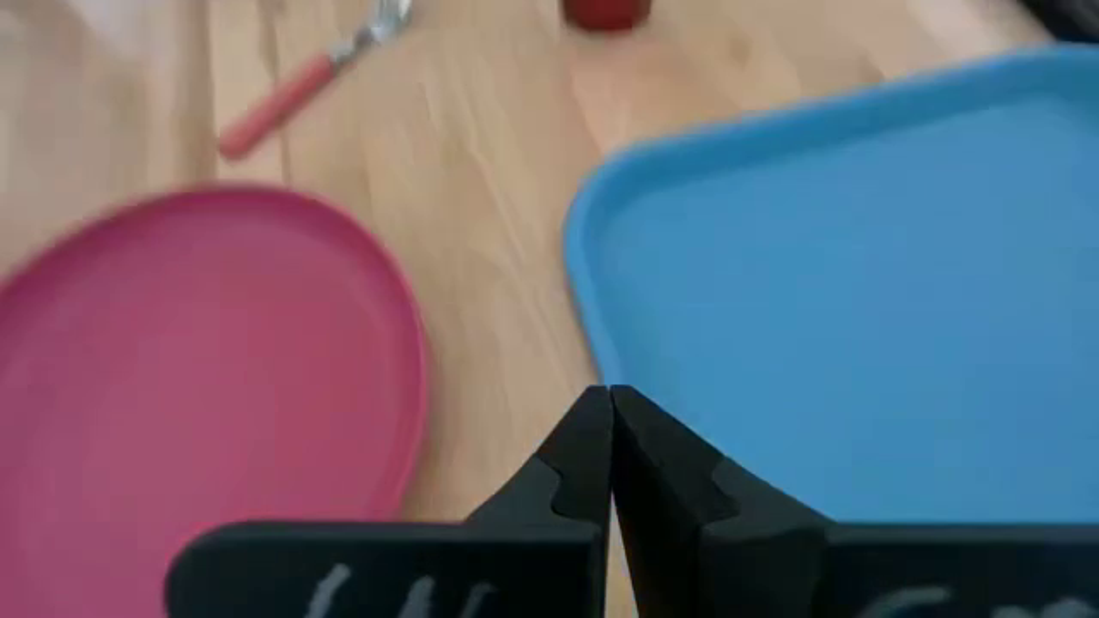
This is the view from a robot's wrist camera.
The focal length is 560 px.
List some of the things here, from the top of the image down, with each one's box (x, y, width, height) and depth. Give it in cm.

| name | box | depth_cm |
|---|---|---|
| blue tray | [565, 48, 534, 474] | 27.8 |
| pink plate | [0, 187, 426, 431] | 28.8 |

